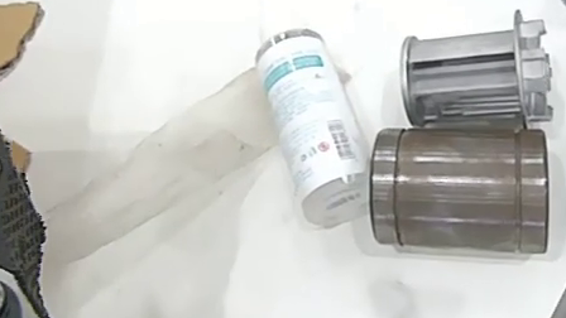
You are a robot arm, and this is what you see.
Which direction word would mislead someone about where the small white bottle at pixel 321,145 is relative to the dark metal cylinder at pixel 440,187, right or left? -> right
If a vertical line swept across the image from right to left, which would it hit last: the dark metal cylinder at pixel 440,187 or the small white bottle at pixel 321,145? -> the small white bottle
